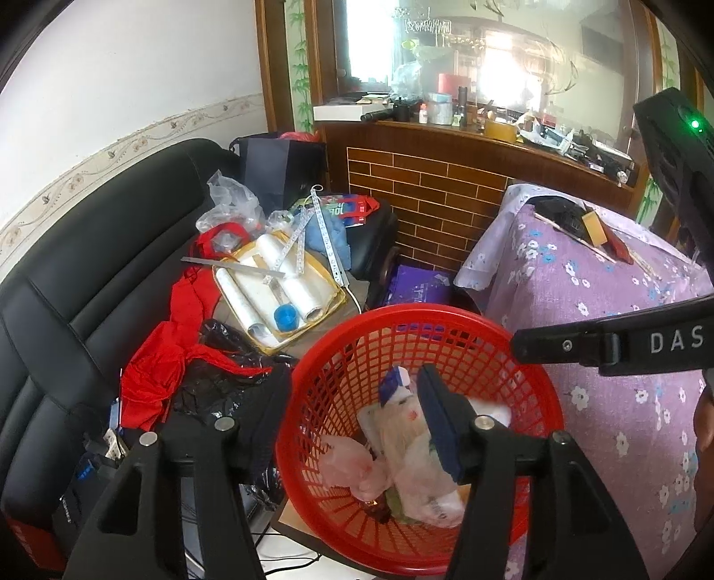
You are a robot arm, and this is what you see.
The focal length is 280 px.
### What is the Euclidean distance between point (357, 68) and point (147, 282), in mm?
1126 millimeters.

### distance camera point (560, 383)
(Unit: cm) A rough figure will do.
20 centimeters.

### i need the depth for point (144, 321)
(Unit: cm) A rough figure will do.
62 centimeters.

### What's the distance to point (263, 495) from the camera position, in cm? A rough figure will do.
40 centimeters.

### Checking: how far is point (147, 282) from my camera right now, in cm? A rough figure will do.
64 centimeters.

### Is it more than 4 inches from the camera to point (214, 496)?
No.

